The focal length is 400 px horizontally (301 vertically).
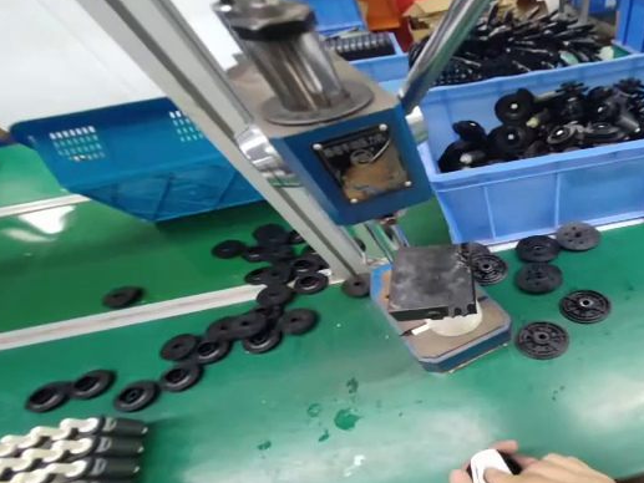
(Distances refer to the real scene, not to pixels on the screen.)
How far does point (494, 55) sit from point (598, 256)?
599 millimetres

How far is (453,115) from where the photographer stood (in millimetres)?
705

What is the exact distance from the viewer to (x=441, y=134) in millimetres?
724

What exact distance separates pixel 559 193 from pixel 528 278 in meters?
0.155

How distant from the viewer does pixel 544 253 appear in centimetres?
49.2

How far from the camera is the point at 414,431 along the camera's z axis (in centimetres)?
39.2

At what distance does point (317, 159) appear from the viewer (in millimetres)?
223

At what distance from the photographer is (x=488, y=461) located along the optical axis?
0.921ft

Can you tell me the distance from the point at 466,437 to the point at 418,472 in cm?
6.2

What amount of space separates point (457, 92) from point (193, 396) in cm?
71.0

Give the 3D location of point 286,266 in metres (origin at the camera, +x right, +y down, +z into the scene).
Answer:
(-0.048, 0.051, 0.671)

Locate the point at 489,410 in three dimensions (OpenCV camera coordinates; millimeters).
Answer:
(160, 236, 368)

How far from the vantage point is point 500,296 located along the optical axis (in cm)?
47.0

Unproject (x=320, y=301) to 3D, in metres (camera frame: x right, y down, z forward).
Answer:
(-0.003, 0.113, 0.601)

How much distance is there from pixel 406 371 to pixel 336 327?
0.444 feet

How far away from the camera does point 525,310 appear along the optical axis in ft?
1.432

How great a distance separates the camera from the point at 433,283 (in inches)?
13.60
